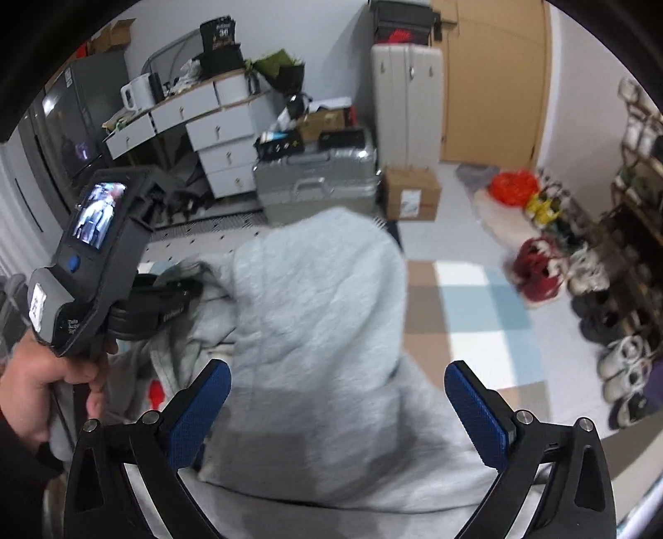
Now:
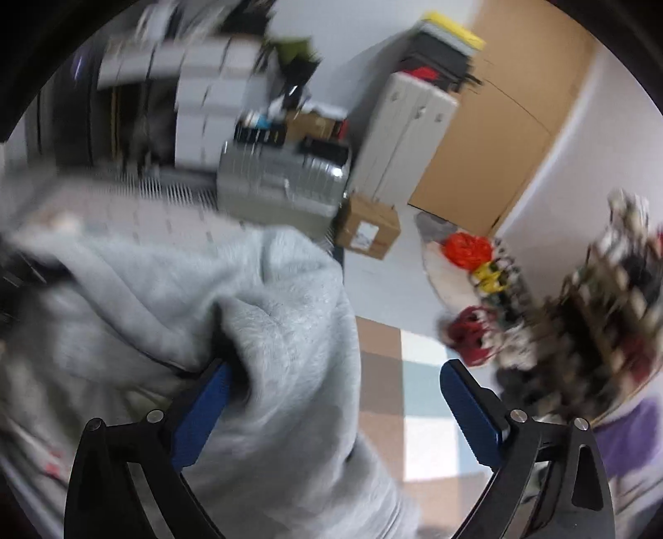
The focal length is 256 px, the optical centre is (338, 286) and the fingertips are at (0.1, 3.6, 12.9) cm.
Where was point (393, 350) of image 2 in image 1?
[429, 279]
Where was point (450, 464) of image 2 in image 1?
[506, 377]
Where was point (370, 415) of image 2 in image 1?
[416, 336]
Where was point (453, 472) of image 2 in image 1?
[509, 384]
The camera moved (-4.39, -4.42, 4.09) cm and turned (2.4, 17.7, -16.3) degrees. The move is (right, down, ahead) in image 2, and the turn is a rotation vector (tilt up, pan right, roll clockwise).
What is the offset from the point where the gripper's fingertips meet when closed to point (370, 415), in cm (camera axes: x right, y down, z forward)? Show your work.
Same point in image 1: (416, 336)
Lens distortion: too large to triangulate
Estimated depth ≈ 19.8 cm
Right of the camera ≈ 2.7 cm
Down from the camera ≈ 11.1 cm
Offset = (right, down, depth) − fingertips = (2.7, 11.1, 19.8) − (0.1, 3.6, 12.9) = (2.6, 7.5, 6.9) cm
Between the fingers? no
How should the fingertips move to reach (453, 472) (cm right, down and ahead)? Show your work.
Same point in image 1: (509, 384)
Lens distortion: too large to triangulate
Estimated depth ≈ 17.5 cm
Right of the camera ≈ 10.8 cm
Down from the camera ≈ 17.6 cm
Offset = (right, down, depth) − fingertips = (10.8, 17.6, 17.5) − (0.1, 3.6, 12.9) = (10.7, 14.0, 4.6) cm
Between the fingers? no
